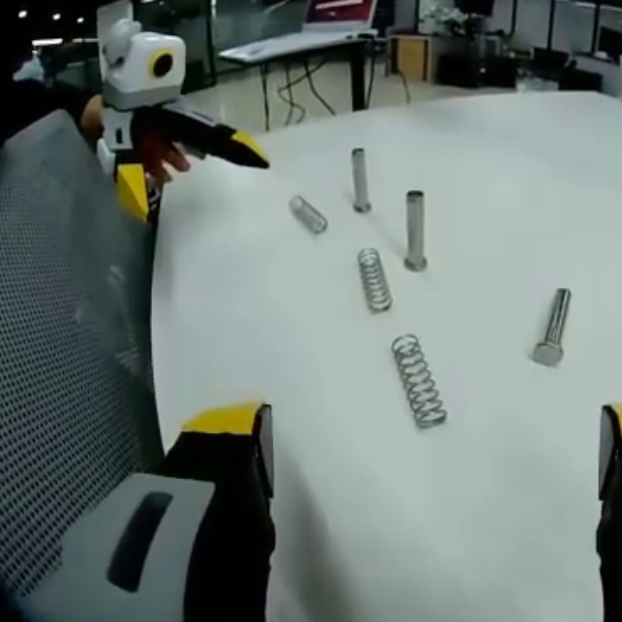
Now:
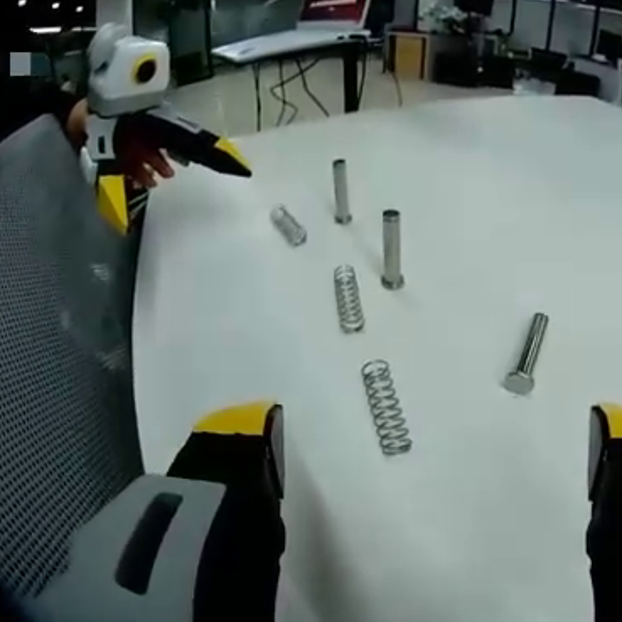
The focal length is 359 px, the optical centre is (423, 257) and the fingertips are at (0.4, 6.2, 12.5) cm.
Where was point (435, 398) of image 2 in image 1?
[465, 371]
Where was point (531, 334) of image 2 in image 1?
[555, 308]
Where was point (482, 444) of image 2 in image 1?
[514, 415]
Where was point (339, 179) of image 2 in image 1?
[358, 168]
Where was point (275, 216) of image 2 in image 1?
[294, 206]
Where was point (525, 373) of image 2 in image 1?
[553, 343]
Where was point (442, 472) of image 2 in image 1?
[476, 444]
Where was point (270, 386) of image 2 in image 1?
[292, 372]
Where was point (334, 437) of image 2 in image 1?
[365, 413]
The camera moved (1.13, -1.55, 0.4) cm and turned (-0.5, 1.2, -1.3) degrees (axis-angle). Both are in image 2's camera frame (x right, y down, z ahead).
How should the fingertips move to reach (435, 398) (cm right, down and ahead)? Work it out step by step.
In image 1: (465, 371)
Lens distortion: too large to triangulate
Depth by eye ≈ 18.5 cm
Right of the camera ≈ 0.7 cm
Down from the camera ≈ 7.7 cm
From the fingertips = (right, down, depth) − fingertips = (0.7, 7.7, 18.5) − (0.4, 6.2, 12.5) = (0.3, 1.5, 6.0) cm
Between the fingers? no
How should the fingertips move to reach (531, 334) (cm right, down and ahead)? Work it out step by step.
In image 1: (555, 308)
Lens distortion: small
With the camera's turn undone = (555, 308) rotated by (0.5, -1.2, 1.3) degrees = (545, 307)
Parallax in y = 307 − 334 = -27 px
Pixels from centre = 307 − 257 = 50 px
Depth = (focal length × move down − pixels from centre × move ahead) / parallax = (359 × (-1.55) − 50 × 0.4) / (-27) = (-556.45 − 20) / (-27) = -576.45 / (-27) = 21.4 cm
Right of the camera ≈ 6.8 cm
Down from the camera ≈ 4.8 cm
From the fingertips = (right, down, depth) − fingertips = (6.8, 4.8, 21.4) − (0.4, 6.2, 12.5) = (6.4, -1.4, 8.9) cm
Between the fingers? no
